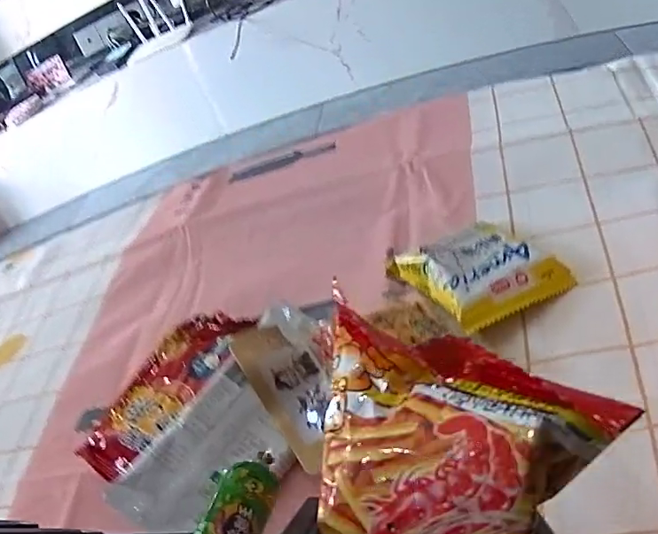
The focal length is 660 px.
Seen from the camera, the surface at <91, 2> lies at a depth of 1.902 metres.
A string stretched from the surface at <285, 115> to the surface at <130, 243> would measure 1.321 metres.
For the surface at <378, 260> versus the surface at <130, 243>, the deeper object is the surface at <130, 243>.
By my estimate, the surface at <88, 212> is 1.881 metres from the camera.
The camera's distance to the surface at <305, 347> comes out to 0.319 metres.
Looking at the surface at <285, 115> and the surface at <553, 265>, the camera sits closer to the surface at <553, 265>.
